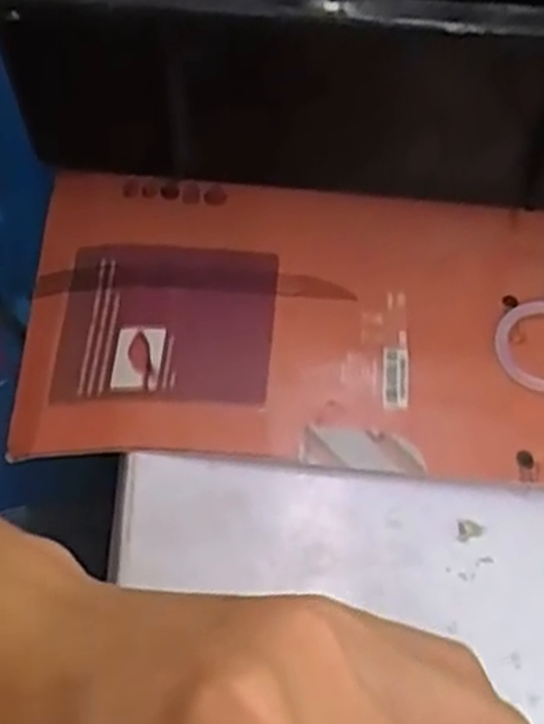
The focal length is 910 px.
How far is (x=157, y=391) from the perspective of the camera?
30.4cm

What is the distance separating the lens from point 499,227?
344 millimetres

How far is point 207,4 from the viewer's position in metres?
0.269

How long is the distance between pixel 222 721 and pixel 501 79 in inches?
8.85

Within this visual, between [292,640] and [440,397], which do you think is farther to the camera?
[440,397]

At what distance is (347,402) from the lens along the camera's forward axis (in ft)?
0.991

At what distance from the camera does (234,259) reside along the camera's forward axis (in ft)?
1.087

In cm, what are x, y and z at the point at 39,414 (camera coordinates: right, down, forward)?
(-8.0, 1.8, 31.0)

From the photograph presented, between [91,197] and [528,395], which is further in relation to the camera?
[91,197]

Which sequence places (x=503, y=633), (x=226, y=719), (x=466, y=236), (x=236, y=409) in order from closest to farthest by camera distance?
(x=226, y=719)
(x=503, y=633)
(x=236, y=409)
(x=466, y=236)

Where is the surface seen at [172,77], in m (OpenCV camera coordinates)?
(-0.034, -0.097, 0.305)

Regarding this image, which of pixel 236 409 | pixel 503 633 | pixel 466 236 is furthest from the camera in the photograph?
pixel 466 236

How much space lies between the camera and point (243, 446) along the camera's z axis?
29.3 centimetres

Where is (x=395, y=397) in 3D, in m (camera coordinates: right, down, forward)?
(0.040, 0.011, 0.304)

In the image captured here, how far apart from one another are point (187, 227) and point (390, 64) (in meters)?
0.096

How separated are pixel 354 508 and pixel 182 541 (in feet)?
0.180

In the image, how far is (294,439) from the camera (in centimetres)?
29.5

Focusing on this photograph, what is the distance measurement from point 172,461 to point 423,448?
80 millimetres

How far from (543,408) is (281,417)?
8.5 cm

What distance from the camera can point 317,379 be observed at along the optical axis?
307 mm

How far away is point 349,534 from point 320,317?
7.9 centimetres

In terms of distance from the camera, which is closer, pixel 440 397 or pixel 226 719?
pixel 226 719

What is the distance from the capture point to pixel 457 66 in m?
0.300
